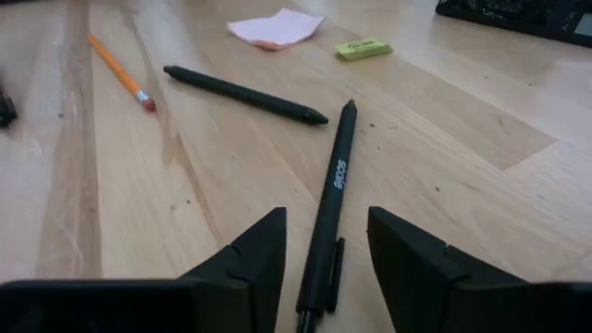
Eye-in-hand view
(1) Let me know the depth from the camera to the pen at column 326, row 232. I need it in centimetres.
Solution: Looks like 12.3 cm.
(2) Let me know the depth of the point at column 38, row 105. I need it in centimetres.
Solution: Looks like 21.6 cm.
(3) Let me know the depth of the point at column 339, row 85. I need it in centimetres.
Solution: Looks like 21.9 cm.
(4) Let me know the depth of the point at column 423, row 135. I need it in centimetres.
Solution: Looks like 17.4 cm.
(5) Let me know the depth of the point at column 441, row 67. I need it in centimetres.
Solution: Looks like 23.4 cm.
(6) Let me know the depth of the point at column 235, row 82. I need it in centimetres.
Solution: Looks like 22.9 cm.
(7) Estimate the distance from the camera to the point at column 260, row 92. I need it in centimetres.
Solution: Close to 20.3 cm.
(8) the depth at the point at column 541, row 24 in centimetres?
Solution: Close to 26.3 cm.
